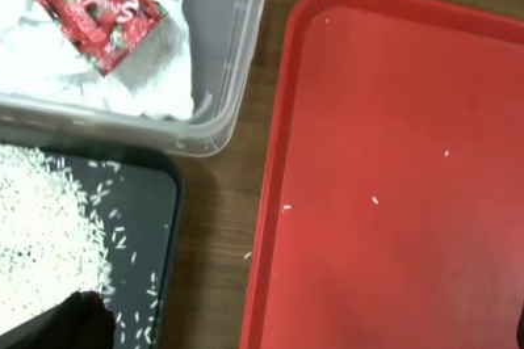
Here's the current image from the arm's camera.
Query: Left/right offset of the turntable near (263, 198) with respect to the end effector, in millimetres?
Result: I don't see any turntable in this image.
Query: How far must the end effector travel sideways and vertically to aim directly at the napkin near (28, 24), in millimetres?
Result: It needs 181 mm to the left and 34 mm up.
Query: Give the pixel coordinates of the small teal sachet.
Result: I can't answer that: there isn't a small teal sachet in the photo.
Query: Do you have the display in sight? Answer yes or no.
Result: No.
